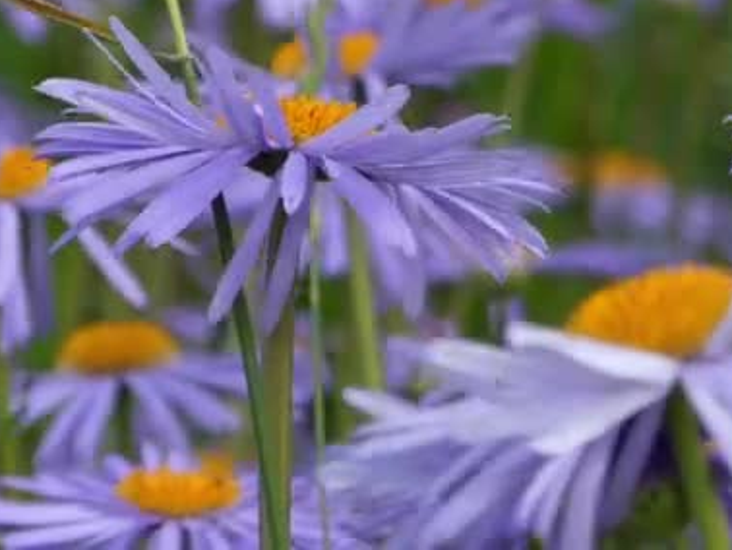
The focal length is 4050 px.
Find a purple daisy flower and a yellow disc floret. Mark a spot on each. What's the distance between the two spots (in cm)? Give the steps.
Purple daisy flower: at (291, 161), depth: about 36.7 cm
Yellow disc floret: at (659, 310), depth: about 34.5 cm
Offset in the image plane: about 3.5 cm
Depth offset = 36.7 - 34.5 = 2.2 cm
Distance = sqrt(offset in the image plane^2 + depth offset^2) = sqrt(3.5^2 + 2.2^2) = 4.1 cm
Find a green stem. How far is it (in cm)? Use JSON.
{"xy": [0, 401], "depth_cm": 45.0}
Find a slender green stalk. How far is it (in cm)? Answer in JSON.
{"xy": [363, 314], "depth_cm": 48.2}
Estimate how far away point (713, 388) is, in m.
0.32
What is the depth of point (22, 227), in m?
0.48
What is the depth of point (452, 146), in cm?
36.2
